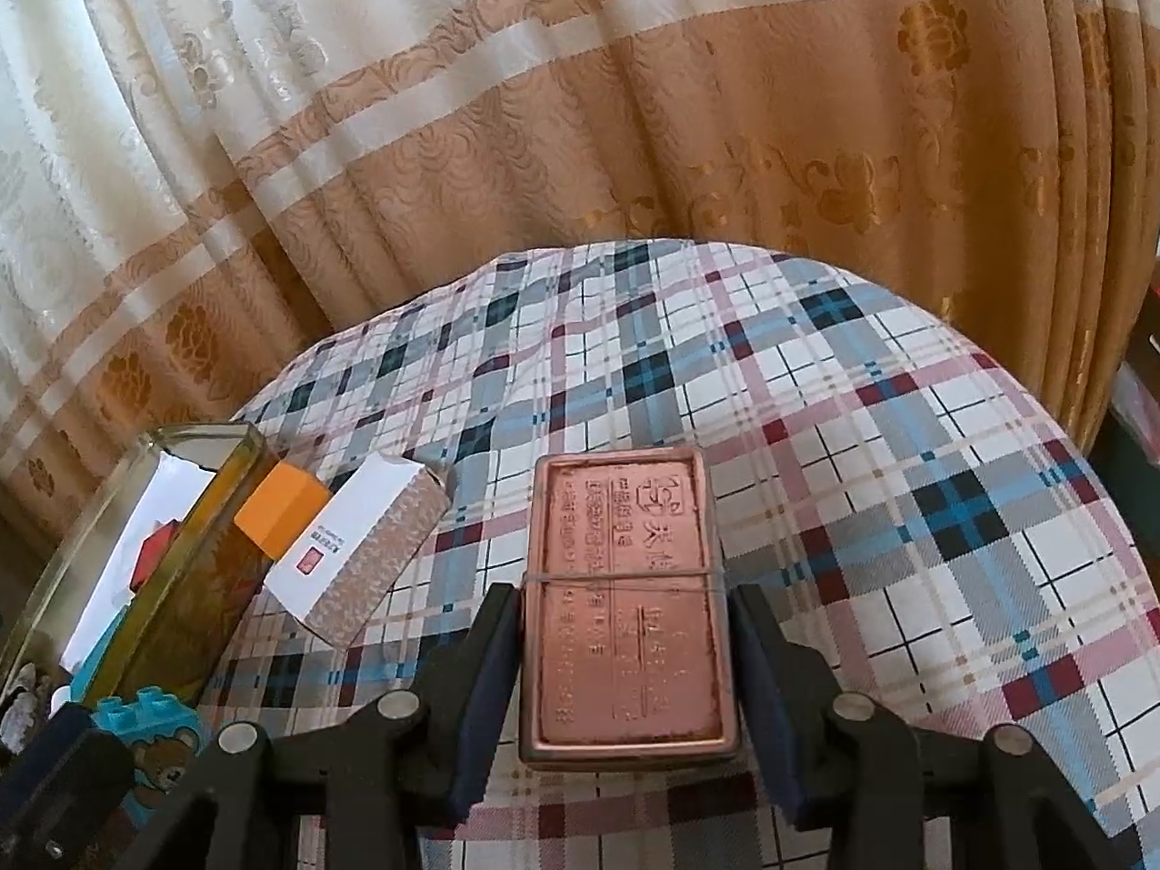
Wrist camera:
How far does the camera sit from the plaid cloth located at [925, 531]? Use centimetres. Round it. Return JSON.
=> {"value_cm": 13}
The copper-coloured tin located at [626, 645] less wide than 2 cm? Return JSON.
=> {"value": false}
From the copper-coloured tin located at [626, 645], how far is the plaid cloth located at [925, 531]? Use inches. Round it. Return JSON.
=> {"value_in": 3}
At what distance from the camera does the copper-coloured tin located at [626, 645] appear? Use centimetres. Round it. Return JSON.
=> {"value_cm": 10}
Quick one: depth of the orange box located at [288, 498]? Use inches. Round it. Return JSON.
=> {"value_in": 8}
